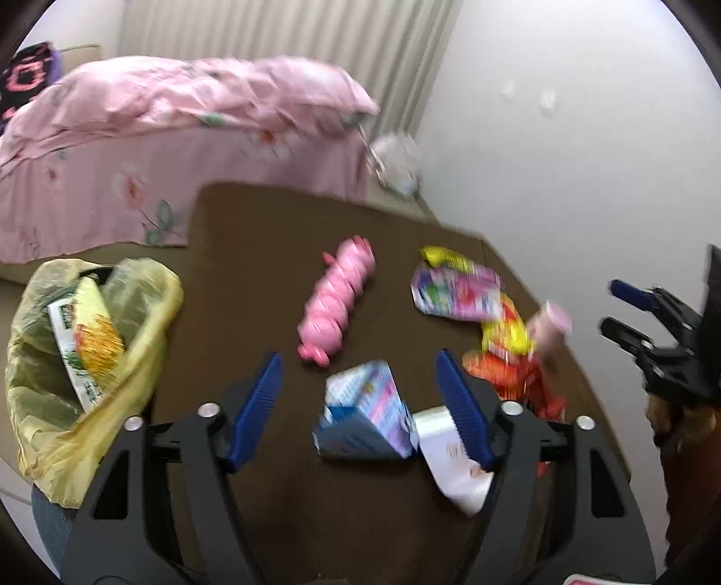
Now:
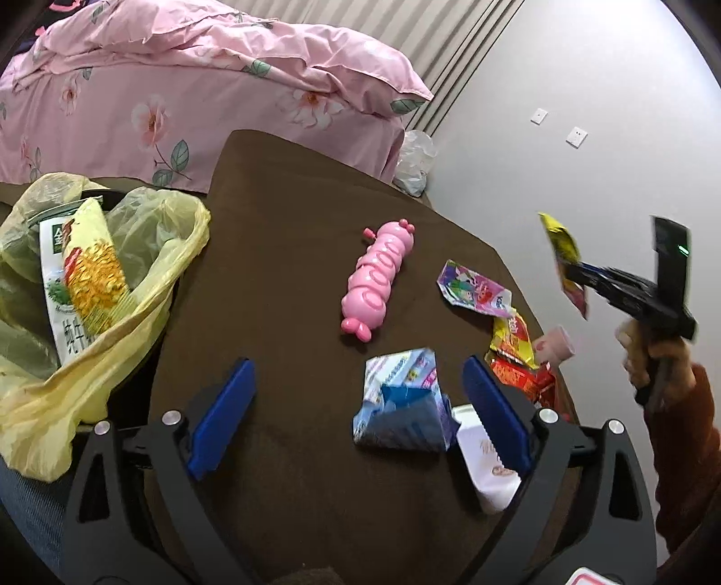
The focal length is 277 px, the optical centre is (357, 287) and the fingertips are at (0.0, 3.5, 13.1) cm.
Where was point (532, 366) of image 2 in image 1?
[525, 353]
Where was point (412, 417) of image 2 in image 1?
[351, 432]
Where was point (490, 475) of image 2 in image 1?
[464, 478]
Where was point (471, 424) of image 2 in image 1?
[436, 429]
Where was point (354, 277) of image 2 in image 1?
[309, 304]
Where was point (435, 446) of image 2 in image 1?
[390, 455]
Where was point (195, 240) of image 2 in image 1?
[168, 305]
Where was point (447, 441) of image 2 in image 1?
[405, 449]
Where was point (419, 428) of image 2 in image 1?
[363, 440]
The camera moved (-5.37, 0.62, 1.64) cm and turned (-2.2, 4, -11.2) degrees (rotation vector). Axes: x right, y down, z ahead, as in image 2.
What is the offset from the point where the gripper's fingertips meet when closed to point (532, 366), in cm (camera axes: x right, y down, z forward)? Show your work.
Same point in image 1: (525, 353)
Lens distortion: too large to triangulate
Depth by eye ≈ 27.6 cm
Right of the camera ≈ 21.1 cm
Down from the camera ≈ 9.6 cm
Offset = (right, down, depth) - fingertips = (21.1, 9.6, 27.6) - (0.0, 3.5, 13.1) = (21.1, 6.1, 14.5) cm
If I closed now, would that point be between the fingertips? no
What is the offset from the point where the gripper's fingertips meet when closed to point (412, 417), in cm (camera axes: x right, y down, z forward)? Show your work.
Same point in image 1: (351, 432)
Lens distortion: too large to triangulate
Depth by eye ≈ 12.0 cm
Right of the camera ≈ 2.7 cm
Down from the camera ≈ 6.3 cm
Offset = (right, down, depth) - fingertips = (2.7, 6.3, 12.0) - (0.0, 3.5, 13.1) = (2.7, 2.8, -1.1) cm
If I closed now, would that point be between the fingertips? no
